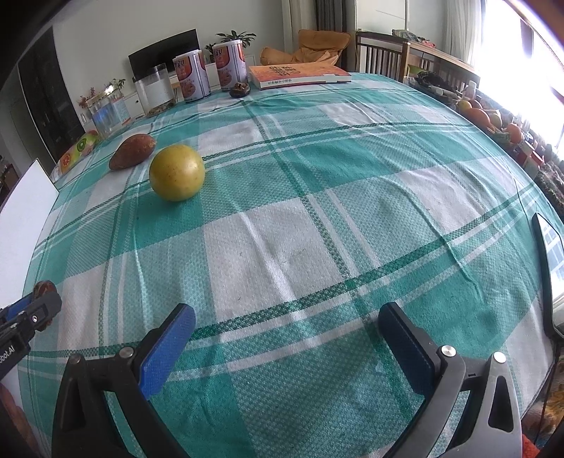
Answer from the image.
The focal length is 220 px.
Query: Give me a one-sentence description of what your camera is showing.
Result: A table with a teal and white plaid cloth holds a yellow fruit, a brown oval item, cans, clear containers and an orange book-like item, with black gripper fingers in the foreground.
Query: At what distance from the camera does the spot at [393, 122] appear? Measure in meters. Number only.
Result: 0.24
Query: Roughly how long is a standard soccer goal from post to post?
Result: About 7.3 metres (24 feet)
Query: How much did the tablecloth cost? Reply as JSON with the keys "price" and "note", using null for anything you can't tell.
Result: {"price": null, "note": "I can't tell what the tablecloth cost from a photo."}
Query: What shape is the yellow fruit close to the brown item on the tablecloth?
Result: Round, like a ball
